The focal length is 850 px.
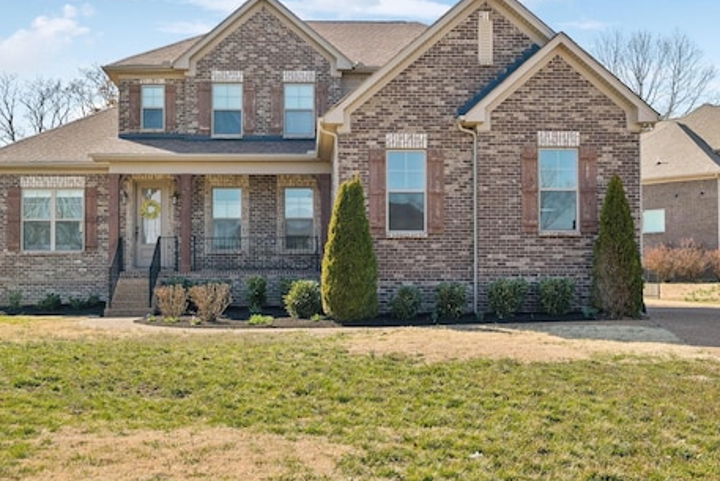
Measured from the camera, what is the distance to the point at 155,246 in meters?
21.2

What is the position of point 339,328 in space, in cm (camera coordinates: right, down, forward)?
(-37, 155, 1503)

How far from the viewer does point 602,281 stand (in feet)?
53.3

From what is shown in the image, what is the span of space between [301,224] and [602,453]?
15.1 metres

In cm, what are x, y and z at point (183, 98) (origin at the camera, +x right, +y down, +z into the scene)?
(-459, -369, 2176)

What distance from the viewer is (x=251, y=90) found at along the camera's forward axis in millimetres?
21624

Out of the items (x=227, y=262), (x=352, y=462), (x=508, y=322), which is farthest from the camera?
(x=227, y=262)

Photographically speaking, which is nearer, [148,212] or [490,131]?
[490,131]

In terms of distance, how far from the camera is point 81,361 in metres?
10.8

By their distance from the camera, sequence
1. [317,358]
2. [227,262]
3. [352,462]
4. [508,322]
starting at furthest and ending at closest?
[227,262], [508,322], [317,358], [352,462]

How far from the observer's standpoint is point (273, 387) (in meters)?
9.22

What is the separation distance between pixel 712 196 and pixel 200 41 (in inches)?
882

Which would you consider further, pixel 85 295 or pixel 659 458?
pixel 85 295

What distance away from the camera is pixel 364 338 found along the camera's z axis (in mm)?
13350

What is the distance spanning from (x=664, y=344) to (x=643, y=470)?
21.8 ft

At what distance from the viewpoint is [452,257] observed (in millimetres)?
16934

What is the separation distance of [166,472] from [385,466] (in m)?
1.60

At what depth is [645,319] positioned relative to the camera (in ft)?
52.7

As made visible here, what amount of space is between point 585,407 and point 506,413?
2.64ft

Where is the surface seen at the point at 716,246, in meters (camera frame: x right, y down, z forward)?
(13.99, 0.23, 33.86)

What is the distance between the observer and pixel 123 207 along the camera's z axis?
69.7 ft

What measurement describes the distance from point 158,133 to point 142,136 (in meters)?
0.41

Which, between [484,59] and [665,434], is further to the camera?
[484,59]
